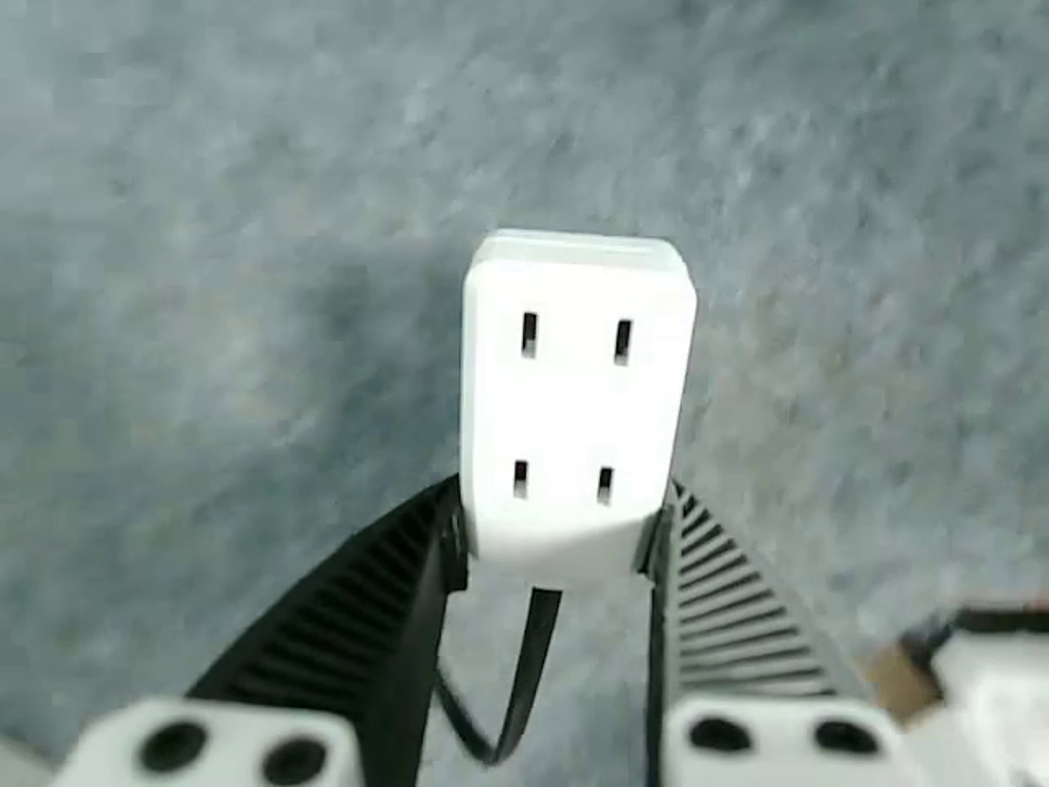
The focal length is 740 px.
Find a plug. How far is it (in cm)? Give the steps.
Pixel: (577, 320)
Opposite edges: (460, 404), (678, 418)
Apparent size = sqrt((678 - 460)^2 + (418 - 404)^2) = 218 px
Actual size: about 3.3 cm
Depth = focal length * actual size / apparent size = 740 * 3.3 / 218 = 11.2 cm
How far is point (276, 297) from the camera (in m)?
0.15
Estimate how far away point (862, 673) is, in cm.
19.4
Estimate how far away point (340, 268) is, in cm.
15.2
